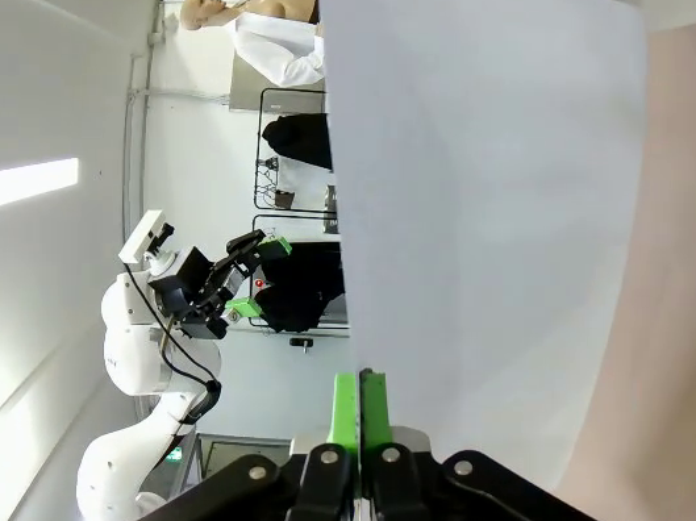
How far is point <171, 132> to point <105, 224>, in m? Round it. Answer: roughly 1.1 metres
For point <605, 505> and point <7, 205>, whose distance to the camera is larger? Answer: point <7, 205>
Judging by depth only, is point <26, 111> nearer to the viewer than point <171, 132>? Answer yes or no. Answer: yes
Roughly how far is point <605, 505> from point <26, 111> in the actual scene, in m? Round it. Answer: roughly 3.0 metres
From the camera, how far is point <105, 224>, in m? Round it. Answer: roughly 3.5 metres
